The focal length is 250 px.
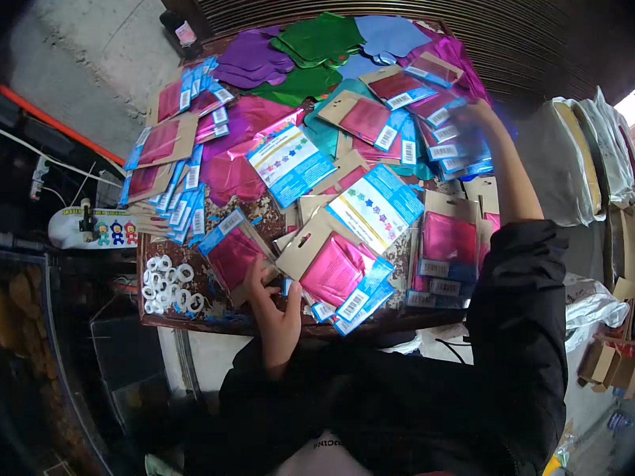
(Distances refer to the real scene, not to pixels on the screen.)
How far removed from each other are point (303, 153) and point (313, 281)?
0.229m

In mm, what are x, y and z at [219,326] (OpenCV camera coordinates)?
(-191, 171, 425)

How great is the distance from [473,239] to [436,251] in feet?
0.264

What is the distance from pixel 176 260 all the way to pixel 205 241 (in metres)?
0.089

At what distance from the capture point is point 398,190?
1.323 ft

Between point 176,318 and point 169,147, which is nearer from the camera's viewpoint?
point 169,147

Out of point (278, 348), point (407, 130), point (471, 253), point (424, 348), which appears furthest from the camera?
point (424, 348)

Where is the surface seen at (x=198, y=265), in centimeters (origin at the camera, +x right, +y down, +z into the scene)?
(-24.0, 5.5, 45.1)

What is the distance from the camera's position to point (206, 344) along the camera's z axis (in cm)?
113.2

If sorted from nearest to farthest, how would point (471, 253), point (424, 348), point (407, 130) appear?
1. point (471, 253)
2. point (407, 130)
3. point (424, 348)

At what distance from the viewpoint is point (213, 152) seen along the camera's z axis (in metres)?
0.466

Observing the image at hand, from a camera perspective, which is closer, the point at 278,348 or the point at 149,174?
the point at 278,348

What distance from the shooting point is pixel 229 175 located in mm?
455

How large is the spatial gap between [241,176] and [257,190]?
0.154 feet

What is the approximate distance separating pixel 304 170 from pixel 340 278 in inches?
7.77

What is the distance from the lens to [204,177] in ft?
1.511

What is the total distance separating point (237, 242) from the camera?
0.440 m

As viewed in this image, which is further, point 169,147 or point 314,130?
point 314,130

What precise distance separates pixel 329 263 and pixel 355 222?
3.04 inches

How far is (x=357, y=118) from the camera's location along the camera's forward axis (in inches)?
17.01

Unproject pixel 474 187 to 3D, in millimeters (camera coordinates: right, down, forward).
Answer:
(311, -100, 406)

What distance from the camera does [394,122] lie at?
1.386 feet

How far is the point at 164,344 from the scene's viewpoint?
1003 mm
